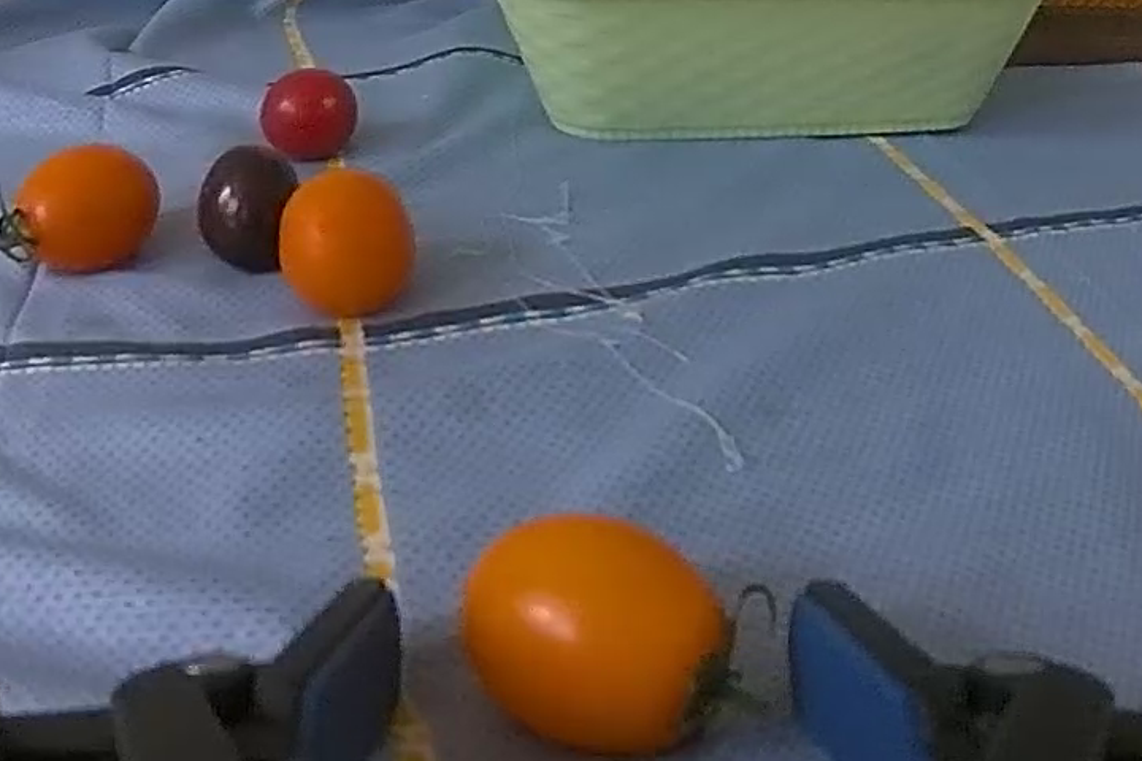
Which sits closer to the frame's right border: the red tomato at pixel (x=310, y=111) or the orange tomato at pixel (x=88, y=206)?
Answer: the red tomato
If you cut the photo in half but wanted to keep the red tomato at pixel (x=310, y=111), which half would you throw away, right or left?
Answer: right
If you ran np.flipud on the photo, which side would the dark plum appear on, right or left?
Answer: left
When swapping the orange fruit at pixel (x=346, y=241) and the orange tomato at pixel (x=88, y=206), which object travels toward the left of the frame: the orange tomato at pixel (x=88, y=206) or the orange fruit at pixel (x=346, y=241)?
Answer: the orange fruit
